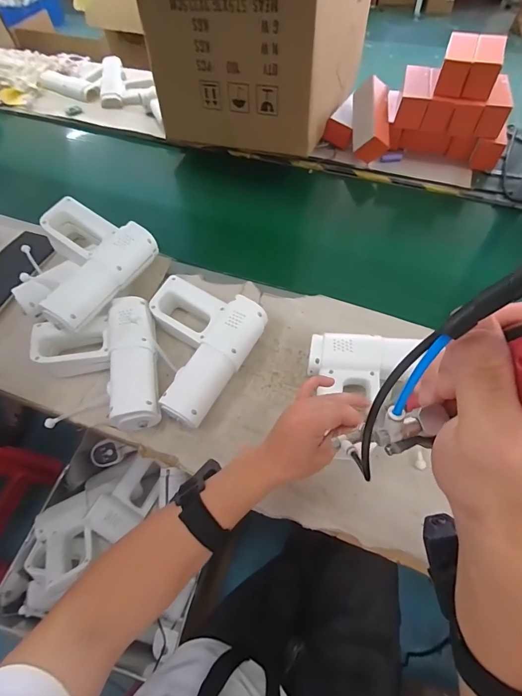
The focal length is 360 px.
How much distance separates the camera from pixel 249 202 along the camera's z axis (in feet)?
3.678

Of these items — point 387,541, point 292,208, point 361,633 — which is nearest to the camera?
point 387,541

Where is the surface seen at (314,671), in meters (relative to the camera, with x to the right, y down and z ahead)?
(0.073, 0.441, 0.488)

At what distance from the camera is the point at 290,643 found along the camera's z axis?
20.17 inches

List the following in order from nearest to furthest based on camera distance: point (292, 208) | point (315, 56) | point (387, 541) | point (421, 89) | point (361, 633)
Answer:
1. point (387, 541)
2. point (361, 633)
3. point (315, 56)
4. point (421, 89)
5. point (292, 208)

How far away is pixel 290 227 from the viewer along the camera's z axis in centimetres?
113.3

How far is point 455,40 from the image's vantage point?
793 millimetres

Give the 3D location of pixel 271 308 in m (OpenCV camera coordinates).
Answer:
(0.019, -0.069, 0.628)

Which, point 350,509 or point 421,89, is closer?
point 350,509

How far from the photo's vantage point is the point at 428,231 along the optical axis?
1003mm

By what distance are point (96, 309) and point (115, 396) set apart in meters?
0.158

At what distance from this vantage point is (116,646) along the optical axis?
315 millimetres

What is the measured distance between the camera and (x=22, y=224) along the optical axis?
96.1 cm

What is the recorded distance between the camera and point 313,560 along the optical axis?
1.917 feet

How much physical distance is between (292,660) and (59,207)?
79.6 cm

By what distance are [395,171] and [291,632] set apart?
37.30 inches

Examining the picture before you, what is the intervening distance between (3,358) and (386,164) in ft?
2.993

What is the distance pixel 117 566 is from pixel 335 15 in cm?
98.6

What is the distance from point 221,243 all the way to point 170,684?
1135 mm

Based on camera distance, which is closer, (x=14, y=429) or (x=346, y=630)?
(x=346, y=630)

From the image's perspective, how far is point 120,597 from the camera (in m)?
0.327

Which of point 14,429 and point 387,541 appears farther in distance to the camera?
point 14,429

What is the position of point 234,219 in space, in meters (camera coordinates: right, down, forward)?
(-0.088, -0.424, 1.182)
